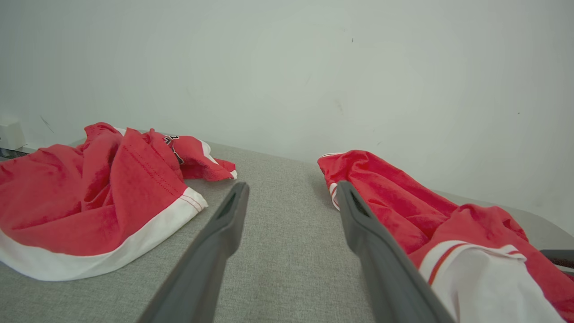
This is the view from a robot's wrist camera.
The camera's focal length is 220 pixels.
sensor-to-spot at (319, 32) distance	0.540 m
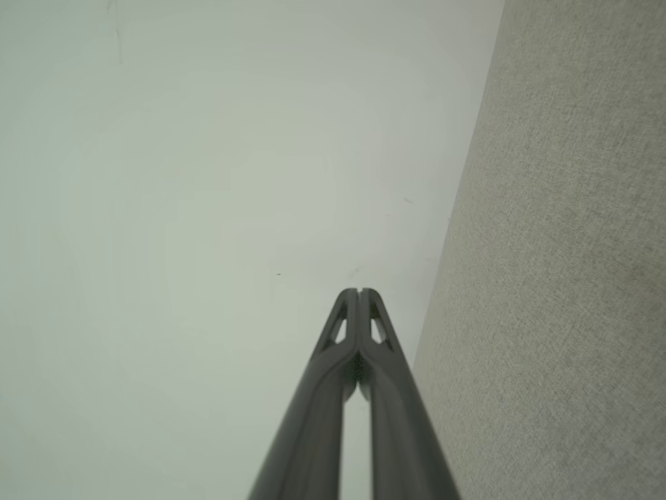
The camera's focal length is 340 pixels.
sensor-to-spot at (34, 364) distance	0.856 m
